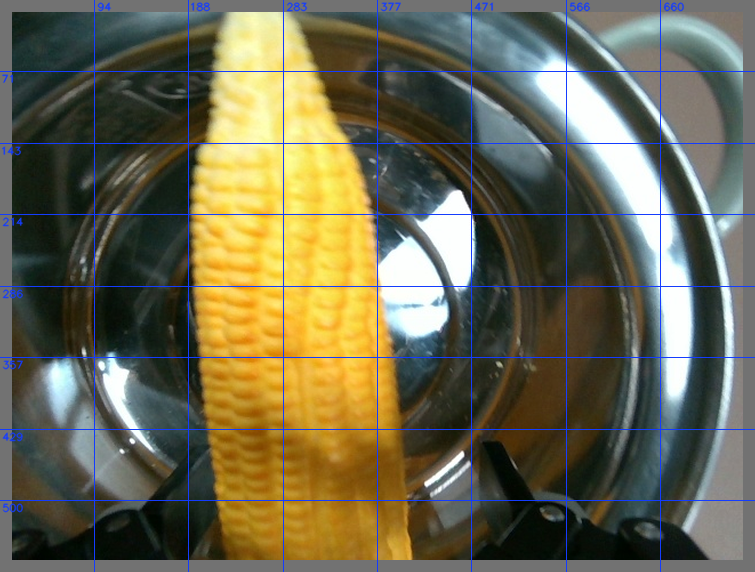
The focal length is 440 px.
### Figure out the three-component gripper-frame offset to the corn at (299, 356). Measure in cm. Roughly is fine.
left: 1, up: 5, back: 5

